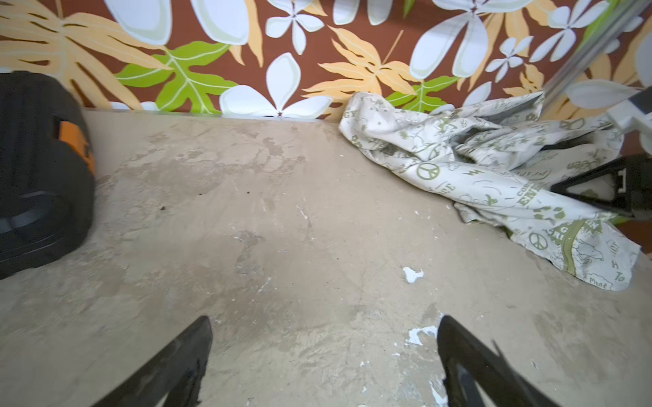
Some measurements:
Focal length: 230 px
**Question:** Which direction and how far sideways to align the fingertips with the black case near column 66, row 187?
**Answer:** 25.4 cm left

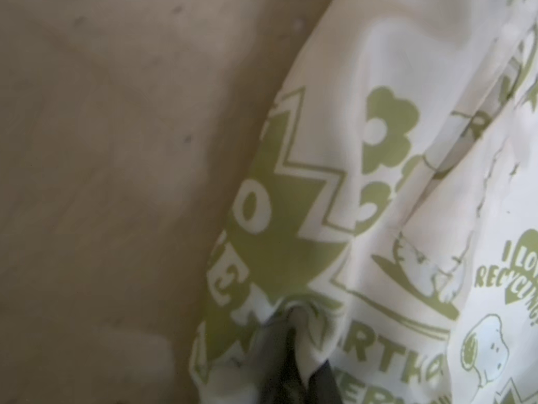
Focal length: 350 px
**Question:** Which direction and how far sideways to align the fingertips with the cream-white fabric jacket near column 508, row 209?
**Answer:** 7.4 cm right

